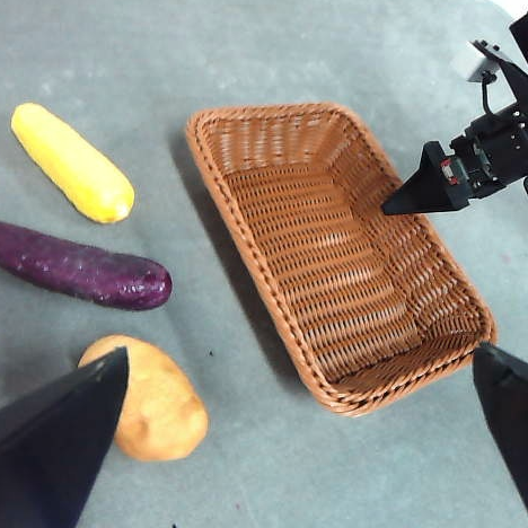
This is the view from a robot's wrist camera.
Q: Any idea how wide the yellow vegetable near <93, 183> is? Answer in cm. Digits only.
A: 4.1
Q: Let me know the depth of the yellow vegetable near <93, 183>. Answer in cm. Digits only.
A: 40.9
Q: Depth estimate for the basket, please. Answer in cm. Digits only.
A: 48.1
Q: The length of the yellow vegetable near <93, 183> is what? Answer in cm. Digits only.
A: 13.3
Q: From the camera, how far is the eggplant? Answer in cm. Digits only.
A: 37.3
